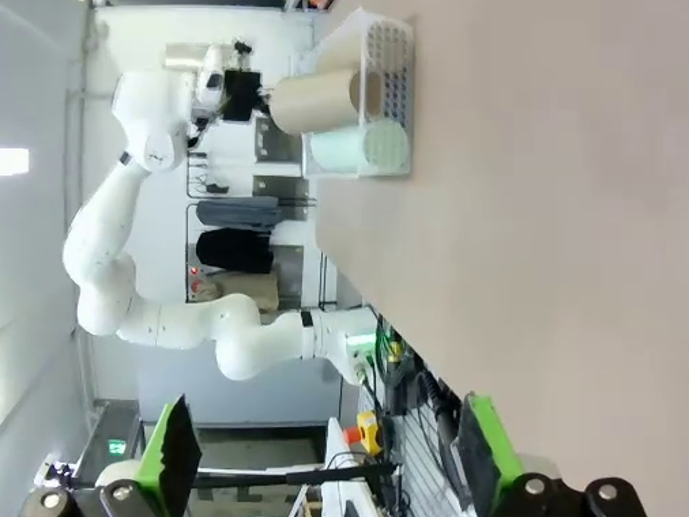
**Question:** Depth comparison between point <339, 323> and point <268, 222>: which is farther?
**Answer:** Point <268, 222>.

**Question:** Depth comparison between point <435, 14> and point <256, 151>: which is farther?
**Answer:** Point <256, 151>.

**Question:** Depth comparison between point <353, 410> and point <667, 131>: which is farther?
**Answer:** Point <353, 410>.

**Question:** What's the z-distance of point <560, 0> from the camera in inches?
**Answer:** Around 11.9 inches.

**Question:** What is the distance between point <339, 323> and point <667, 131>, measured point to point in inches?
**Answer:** Around 37.5 inches.

